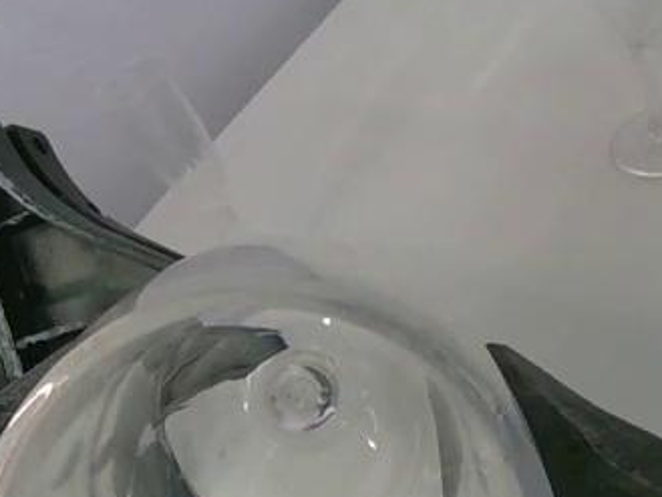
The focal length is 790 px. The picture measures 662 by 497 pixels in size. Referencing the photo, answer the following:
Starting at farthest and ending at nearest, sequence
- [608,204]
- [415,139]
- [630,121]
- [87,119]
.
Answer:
[87,119] → [415,139] → [630,121] → [608,204]

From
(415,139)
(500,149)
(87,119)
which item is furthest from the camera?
(87,119)

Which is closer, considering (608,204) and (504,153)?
(608,204)

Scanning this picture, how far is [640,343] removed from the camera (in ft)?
1.519

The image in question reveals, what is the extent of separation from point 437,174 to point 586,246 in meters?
0.153

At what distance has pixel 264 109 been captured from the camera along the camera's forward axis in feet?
2.727

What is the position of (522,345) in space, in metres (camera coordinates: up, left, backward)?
(-0.061, -0.120, -0.497)

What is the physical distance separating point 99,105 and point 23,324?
0.306 meters

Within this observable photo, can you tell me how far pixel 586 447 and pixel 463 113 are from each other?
23.85 inches

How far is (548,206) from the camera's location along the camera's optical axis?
56.5 cm

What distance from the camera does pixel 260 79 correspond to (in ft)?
3.076

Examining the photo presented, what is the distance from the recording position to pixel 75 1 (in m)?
0.760

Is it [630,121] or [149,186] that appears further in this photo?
[149,186]

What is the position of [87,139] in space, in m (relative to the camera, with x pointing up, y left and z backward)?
(0.112, 0.251, -0.803)

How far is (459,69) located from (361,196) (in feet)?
0.526

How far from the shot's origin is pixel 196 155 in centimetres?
55.1

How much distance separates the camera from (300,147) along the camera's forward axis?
75.3 centimetres

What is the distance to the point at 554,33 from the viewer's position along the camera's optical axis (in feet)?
2.292

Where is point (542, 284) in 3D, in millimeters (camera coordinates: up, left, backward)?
(-24, -139, -522)

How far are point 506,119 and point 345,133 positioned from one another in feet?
0.512

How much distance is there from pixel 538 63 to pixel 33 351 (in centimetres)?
55.1

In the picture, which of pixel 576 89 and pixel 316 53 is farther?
pixel 316 53

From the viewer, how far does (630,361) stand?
18.01 inches
